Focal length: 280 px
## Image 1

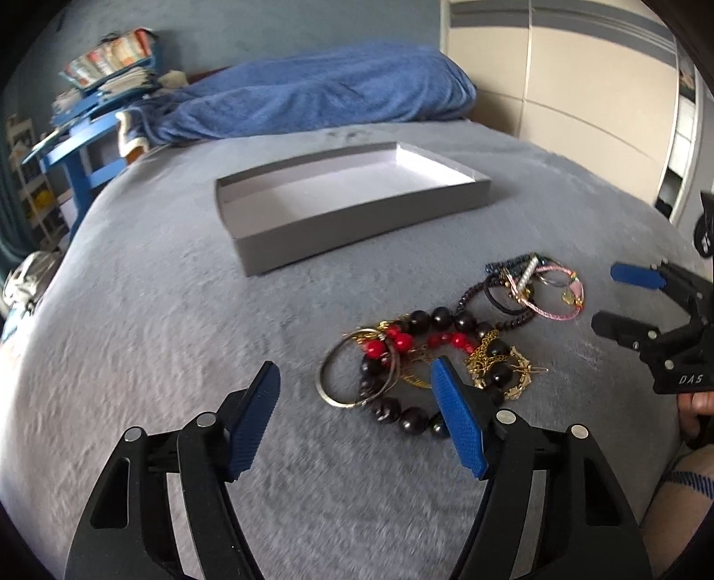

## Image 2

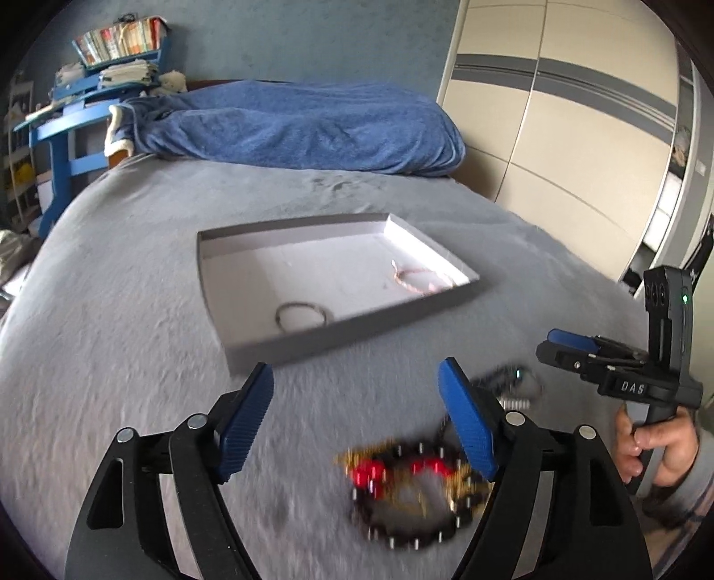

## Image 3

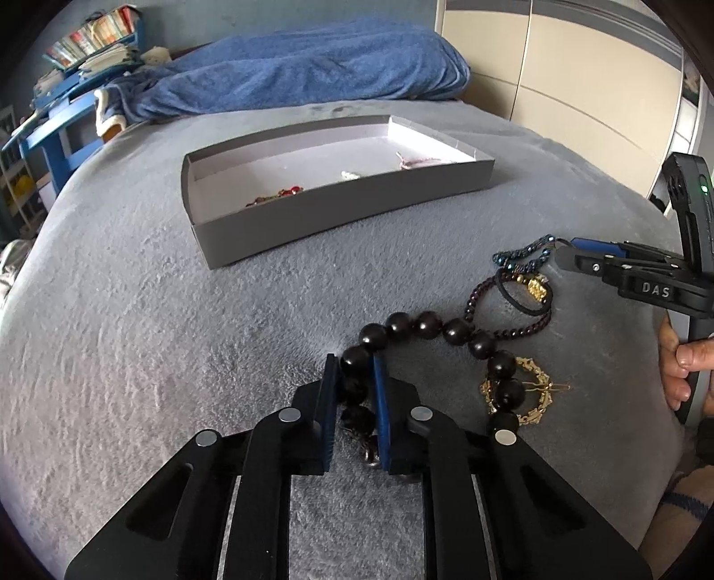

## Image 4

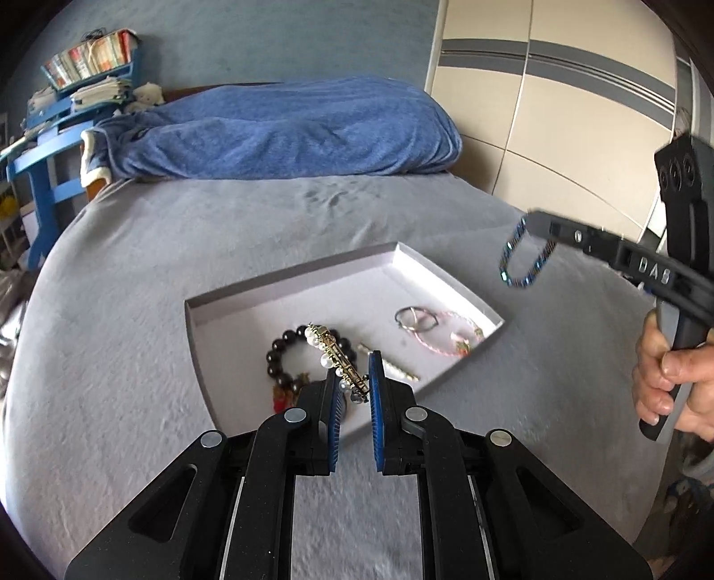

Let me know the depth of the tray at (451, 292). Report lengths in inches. 13.2
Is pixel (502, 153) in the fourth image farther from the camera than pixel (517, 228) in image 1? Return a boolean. True
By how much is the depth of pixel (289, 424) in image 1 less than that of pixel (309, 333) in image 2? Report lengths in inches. 2.8
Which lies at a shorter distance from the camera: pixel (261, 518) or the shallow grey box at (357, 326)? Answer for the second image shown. pixel (261, 518)
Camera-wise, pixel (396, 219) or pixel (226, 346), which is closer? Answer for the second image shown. pixel (226, 346)
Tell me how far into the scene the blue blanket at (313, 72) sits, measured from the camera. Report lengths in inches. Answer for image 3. 26.9
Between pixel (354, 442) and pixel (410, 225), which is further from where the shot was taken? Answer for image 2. pixel (410, 225)
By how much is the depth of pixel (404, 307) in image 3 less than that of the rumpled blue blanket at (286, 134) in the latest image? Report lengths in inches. 23.5
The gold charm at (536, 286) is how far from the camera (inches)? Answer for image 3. 6.4
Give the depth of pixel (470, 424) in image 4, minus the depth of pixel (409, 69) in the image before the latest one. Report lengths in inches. -19.8
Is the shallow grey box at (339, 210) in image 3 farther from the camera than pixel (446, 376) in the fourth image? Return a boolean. False
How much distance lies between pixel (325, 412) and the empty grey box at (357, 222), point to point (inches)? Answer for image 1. 6.1
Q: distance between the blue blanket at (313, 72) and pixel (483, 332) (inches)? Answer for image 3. 37.9
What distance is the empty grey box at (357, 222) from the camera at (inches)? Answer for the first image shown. 8.9
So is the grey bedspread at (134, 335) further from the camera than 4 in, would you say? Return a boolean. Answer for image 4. True
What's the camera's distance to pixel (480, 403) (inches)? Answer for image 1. 3.1
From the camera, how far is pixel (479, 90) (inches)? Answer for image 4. 48.7
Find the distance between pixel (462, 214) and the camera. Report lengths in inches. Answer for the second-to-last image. 8.8
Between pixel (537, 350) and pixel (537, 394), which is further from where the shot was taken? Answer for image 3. pixel (537, 350)
